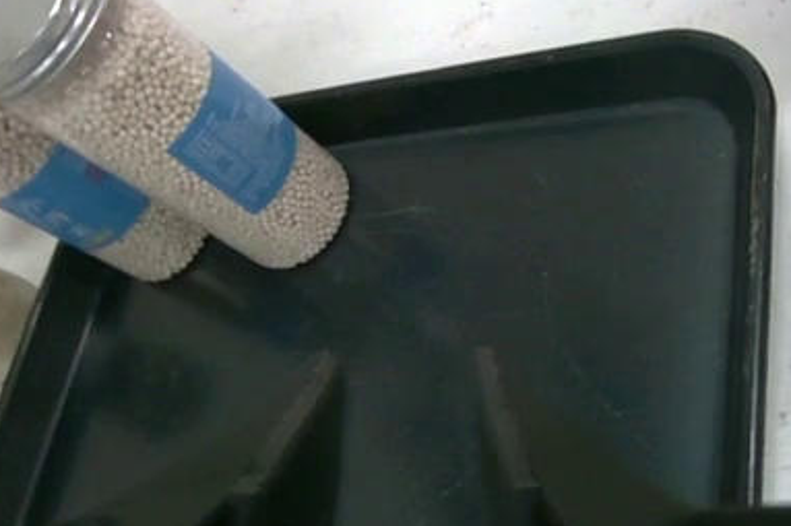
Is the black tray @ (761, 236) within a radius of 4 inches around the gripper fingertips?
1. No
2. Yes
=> 1
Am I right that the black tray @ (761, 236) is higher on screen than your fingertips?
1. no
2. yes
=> 2
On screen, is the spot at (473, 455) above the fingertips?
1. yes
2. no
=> 2
